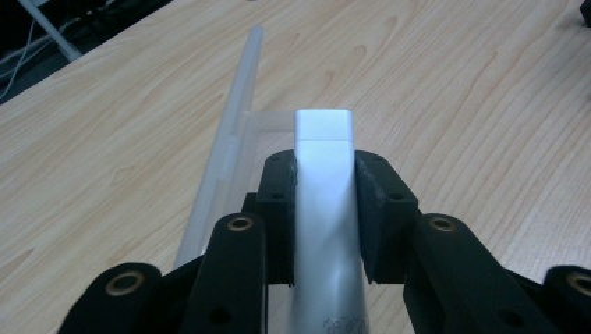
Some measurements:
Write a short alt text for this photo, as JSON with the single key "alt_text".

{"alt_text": "A robot gripper holding a slim object above a desk, with an open plastic case behind it"}

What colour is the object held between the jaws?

white

From where the camera sits, does the table at (452, 91) lie nearer than the spot at (276, 227)? (Y/N)

N

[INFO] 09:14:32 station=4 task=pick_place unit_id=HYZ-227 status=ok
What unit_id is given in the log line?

The unit_id in the log line is HYZ-227.

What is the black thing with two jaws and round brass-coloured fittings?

a gripper

